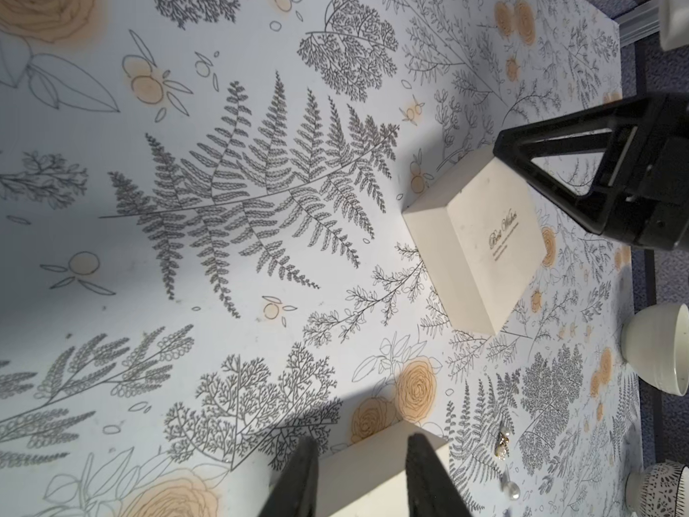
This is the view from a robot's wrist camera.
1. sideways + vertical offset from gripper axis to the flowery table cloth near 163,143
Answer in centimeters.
7.8 cm left, then 6.6 cm up
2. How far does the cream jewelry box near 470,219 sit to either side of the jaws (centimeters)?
7.1 cm right
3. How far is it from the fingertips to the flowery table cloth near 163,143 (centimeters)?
About 13.0 cm
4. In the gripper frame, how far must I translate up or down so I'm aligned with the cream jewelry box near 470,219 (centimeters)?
1.6 cm up
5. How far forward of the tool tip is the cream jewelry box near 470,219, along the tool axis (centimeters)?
About 13.1 cm
